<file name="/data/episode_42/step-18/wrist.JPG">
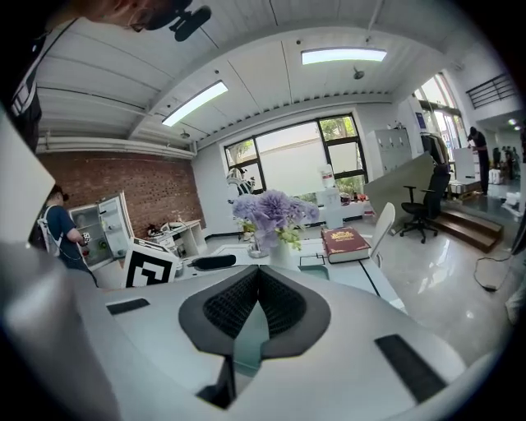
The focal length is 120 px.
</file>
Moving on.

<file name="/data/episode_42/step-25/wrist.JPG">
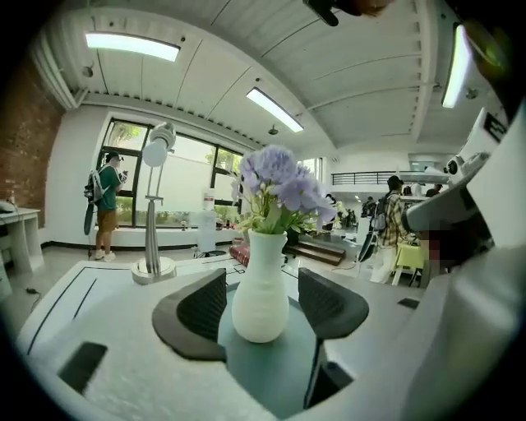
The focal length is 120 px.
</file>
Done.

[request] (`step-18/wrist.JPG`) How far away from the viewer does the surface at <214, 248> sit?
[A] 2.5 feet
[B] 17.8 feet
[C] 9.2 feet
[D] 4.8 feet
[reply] C
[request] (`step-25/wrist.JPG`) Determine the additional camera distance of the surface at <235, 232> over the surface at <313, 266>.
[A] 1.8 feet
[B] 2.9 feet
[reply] B
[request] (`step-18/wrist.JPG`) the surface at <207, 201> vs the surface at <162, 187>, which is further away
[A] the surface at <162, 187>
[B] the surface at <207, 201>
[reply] B
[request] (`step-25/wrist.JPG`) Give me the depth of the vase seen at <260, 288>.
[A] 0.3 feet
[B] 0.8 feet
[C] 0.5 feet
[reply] C
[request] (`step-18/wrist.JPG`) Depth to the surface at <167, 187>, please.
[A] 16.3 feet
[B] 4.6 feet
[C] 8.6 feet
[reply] C
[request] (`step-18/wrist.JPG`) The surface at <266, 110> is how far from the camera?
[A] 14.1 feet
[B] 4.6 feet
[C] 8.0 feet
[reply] C
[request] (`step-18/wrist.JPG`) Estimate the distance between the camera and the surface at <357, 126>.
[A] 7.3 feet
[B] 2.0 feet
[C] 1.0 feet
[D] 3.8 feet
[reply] A
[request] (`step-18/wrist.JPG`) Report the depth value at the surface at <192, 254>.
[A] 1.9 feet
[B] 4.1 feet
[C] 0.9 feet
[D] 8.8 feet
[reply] D
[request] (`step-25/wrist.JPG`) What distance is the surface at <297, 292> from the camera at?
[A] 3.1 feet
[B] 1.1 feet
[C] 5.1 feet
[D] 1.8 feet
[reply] B
